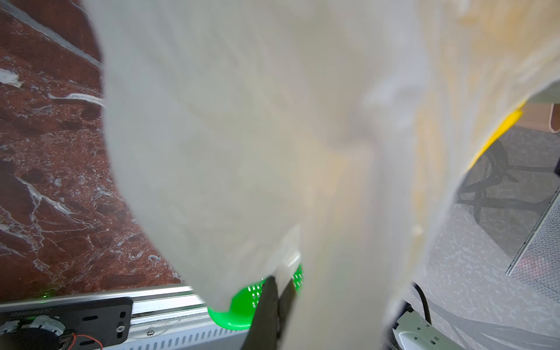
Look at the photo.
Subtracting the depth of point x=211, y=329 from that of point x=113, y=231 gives -0.12 meters.
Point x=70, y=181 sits 0.22 meters from the camera.
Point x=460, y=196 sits 0.63 meters from the camera.
